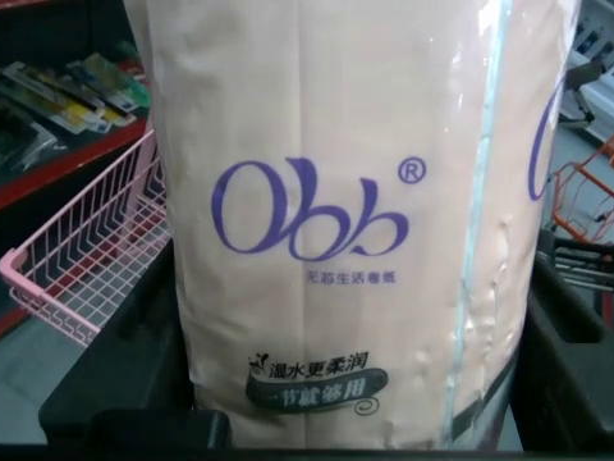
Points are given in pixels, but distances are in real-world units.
Any idea how far the spot at pixel (82, 128) is from the spot at pixel (7, 348)? No need to be exact.
25 inches
Camera-to-spot at pixel (82, 128) range? No need to be exact.
41 inches
What's the camera's distance to the spot at pixel (30, 159)? No need to be exact.
37 inches
The spot at pixel (7, 174) closer than the spot at pixel (7, 348)? (Y/N)
Y
the depth at the spot at pixel (49, 123)? No need to be exact.
39 inches
Let me know the depth of the spot at pixel (12, 68). No need to be exact.
41 inches
How distant is the spot at pixel (49, 123) from the spot at pixel (12, 68)? No need to be exact.
7 inches
